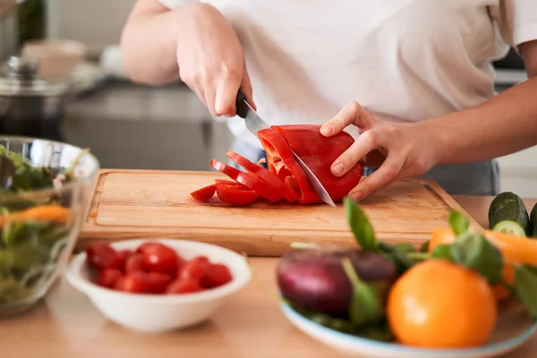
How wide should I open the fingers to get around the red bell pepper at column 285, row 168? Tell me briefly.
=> Looks like 82mm.
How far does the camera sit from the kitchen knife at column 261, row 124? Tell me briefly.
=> About 1240mm from the camera.
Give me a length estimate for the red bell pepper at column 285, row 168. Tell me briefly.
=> Approximately 181mm.
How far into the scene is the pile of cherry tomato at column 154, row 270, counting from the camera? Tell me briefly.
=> The pile of cherry tomato at column 154, row 270 sits about 897mm away.
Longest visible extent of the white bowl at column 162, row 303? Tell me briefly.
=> Around 132mm long.
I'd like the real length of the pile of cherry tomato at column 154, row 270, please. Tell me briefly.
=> Maybe 109mm.
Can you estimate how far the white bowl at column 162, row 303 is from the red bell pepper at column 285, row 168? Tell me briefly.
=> roughly 414mm
